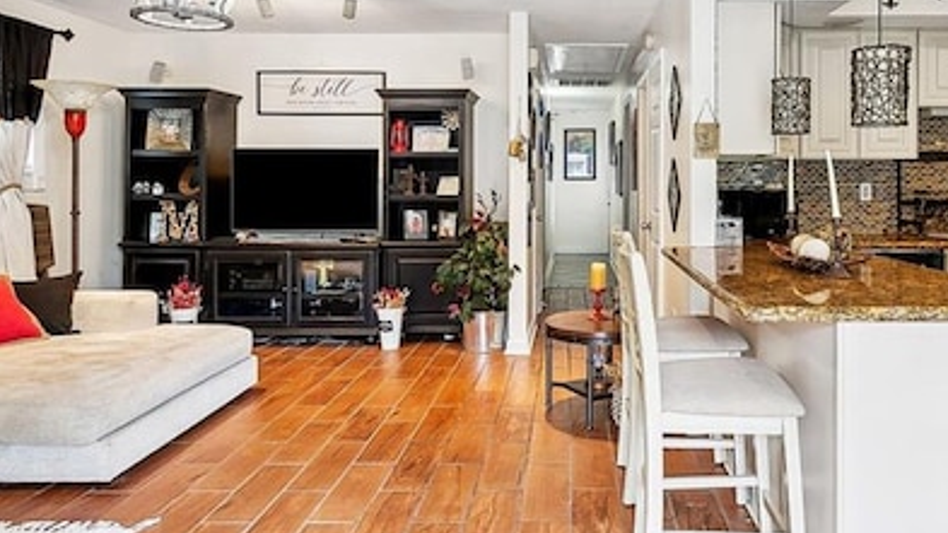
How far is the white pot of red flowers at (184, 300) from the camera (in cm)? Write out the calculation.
Edge pixels: (185, 277), (185, 323)
True size ≈ 32.1 cm
Size in the image = 323 - 277 = 46 px
Focal length ≈ 770 px
Distance from the camera = focal length * true size / size in the image = 770 * 32.1 / 46 = 537.3 cm
